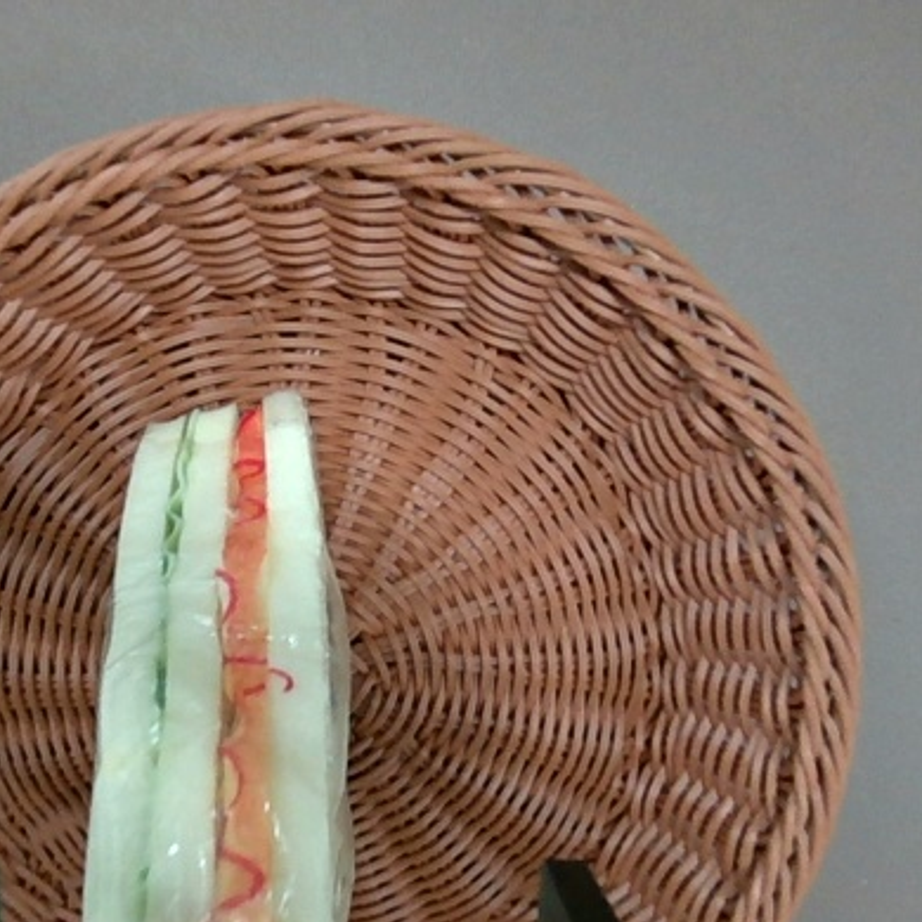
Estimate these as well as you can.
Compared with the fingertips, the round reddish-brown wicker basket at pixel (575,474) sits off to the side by 0.081 m to the right.
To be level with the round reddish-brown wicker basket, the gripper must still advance 0.119 m.
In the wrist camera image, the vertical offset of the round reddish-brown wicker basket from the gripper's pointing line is 0.065 m up.
